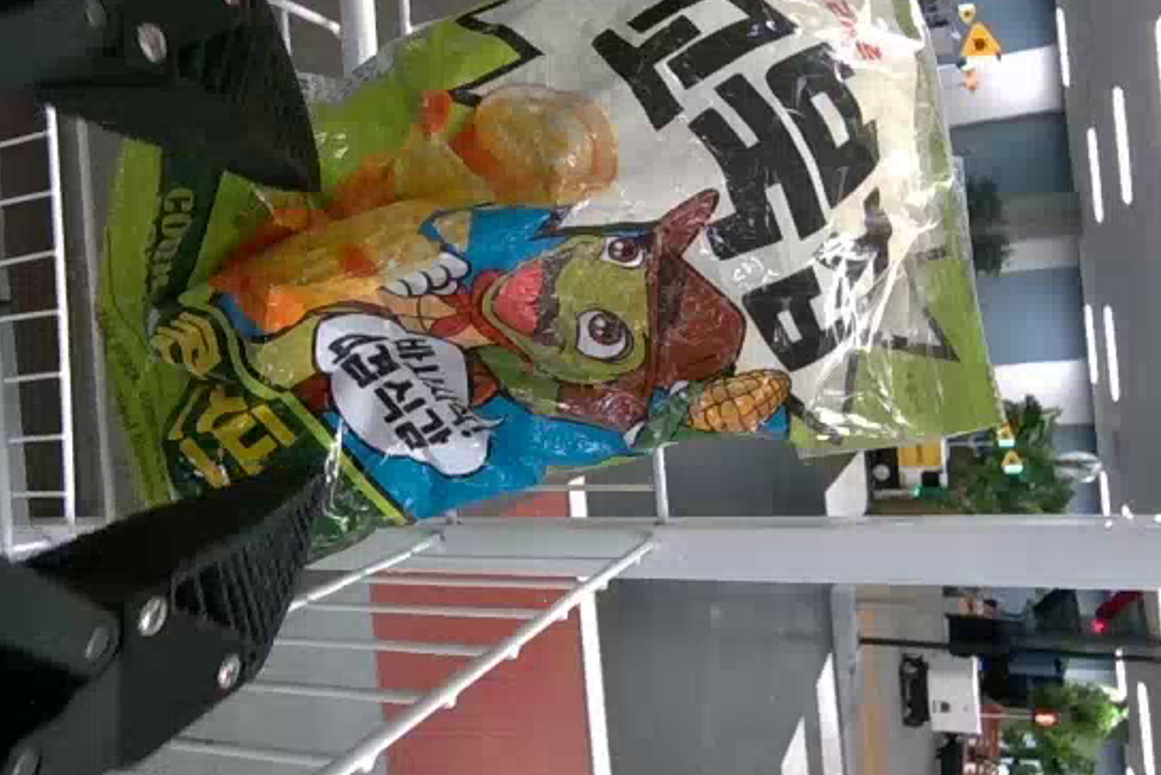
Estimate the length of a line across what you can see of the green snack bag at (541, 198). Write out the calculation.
True size ≈ 22.8 cm
Endpoints: (105, 277), (943, 126)
Size in the image = sqrt((943 - 105)^2 + (277 - 126)^2) = 851 px
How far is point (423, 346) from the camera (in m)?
0.196
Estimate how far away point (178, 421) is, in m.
0.193
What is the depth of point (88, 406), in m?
0.370
